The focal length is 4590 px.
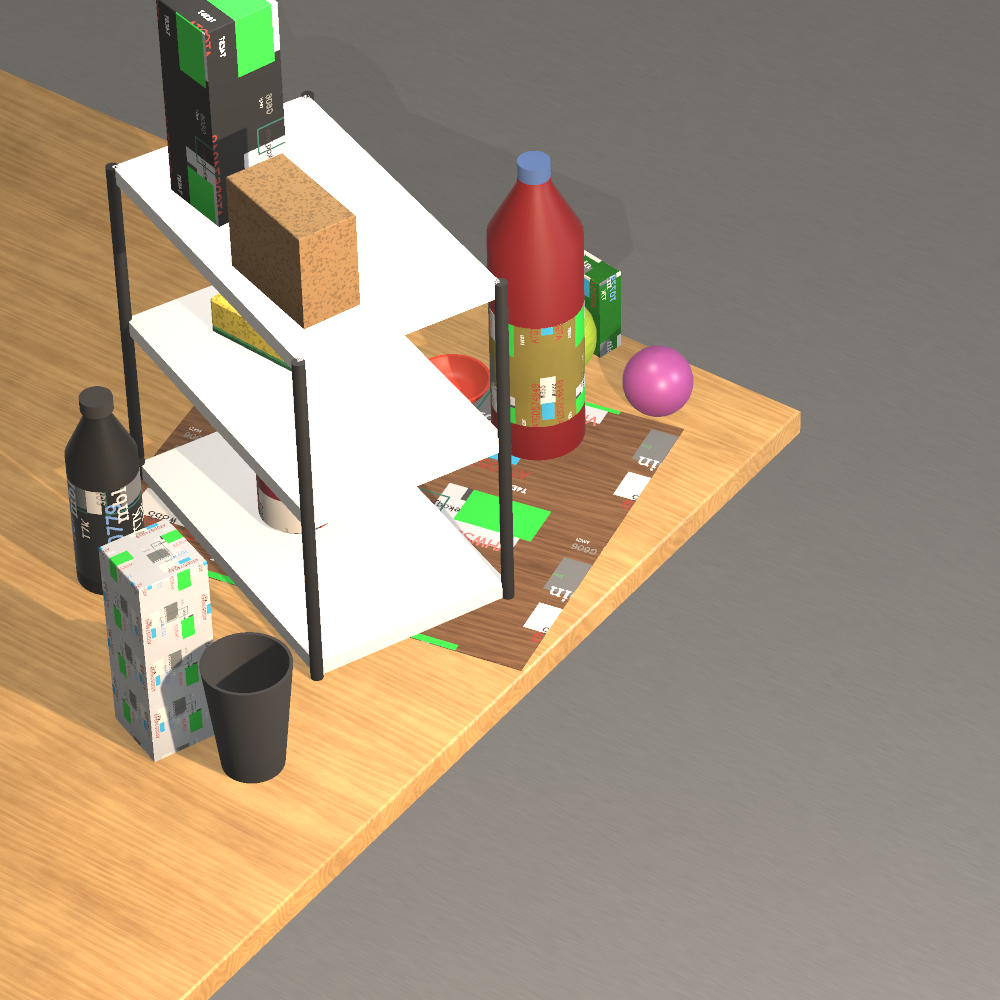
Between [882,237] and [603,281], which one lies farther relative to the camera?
[882,237]

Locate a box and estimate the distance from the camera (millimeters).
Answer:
(157, 637), 3872 millimeters

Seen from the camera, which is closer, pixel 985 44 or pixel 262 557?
pixel 262 557

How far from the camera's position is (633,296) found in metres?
5.612

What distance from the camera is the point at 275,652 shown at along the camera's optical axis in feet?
12.829

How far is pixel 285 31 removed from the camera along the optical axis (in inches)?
238.63

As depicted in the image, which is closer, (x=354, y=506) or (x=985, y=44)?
(x=354, y=506)

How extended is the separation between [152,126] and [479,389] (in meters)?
1.677

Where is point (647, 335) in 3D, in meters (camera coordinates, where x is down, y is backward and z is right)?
(-0.199, -5.553, 0.178)

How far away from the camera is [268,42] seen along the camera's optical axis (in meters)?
3.872

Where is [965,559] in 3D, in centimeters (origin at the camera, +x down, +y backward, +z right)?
(6.8, -522.9, 53.0)

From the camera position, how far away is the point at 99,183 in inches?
181.13

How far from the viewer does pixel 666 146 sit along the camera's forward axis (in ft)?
19.188

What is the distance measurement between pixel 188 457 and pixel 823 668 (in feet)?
3.581

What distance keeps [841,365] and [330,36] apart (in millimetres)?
950

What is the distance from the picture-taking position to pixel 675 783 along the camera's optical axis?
4958 millimetres

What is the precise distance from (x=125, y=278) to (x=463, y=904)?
39.51 inches

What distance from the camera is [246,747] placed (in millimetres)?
3900
